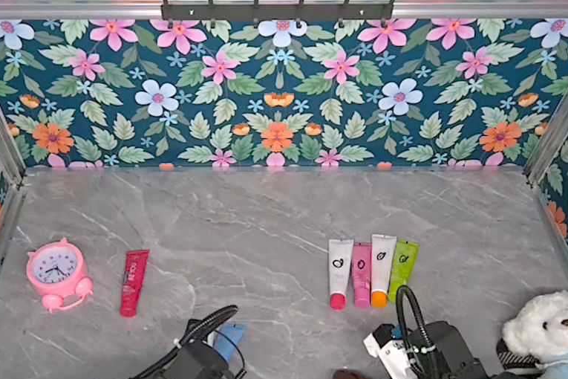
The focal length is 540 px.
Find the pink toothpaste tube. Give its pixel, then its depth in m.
(361, 261), 1.050 m
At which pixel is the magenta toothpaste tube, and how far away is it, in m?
(136, 262), 1.055 m
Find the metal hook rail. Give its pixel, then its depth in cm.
(211, 10), 93.4 cm
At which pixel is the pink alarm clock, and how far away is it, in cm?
(57, 270), 102.2 cm
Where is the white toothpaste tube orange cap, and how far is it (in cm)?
(382, 247), 107.3 cm
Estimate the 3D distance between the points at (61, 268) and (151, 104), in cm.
37.8
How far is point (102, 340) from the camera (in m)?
0.964
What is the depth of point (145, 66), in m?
1.056
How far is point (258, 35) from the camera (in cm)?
100.9
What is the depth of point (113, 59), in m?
1.038
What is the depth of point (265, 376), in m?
0.921
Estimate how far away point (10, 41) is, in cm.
101.2
